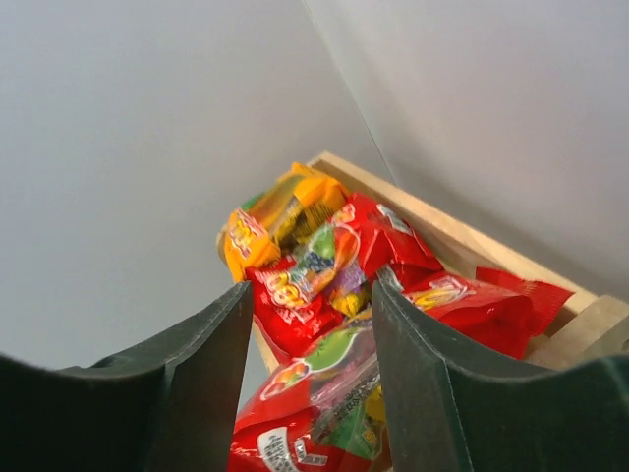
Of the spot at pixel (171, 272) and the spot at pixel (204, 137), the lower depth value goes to the spot at pixel (204, 137).
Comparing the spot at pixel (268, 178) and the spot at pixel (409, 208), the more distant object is the spot at pixel (268, 178).
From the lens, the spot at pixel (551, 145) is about 0.213 meters away.
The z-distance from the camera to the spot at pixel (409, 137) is 0.399 meters.
